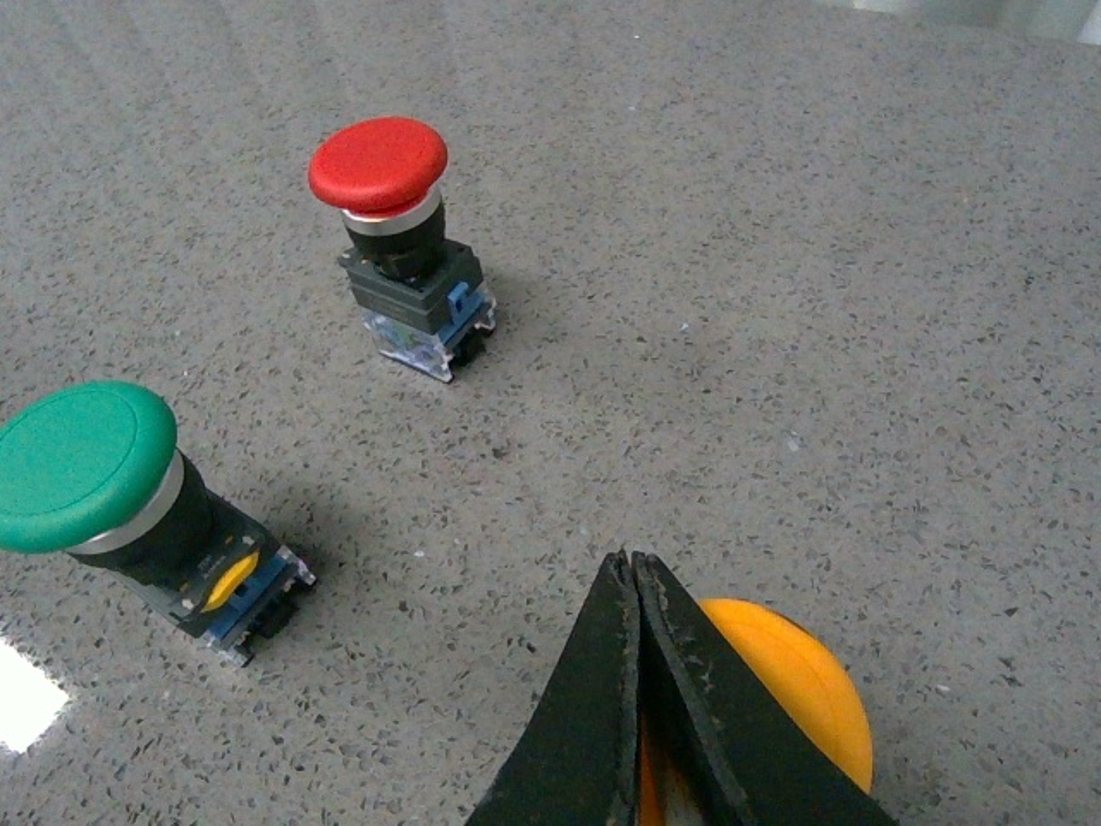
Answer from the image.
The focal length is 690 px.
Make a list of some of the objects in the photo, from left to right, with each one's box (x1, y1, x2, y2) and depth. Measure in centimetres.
1. green push button: [0, 382, 177, 554]; 13.9 cm
2. red push button: [308, 117, 447, 217]; 18.8 cm

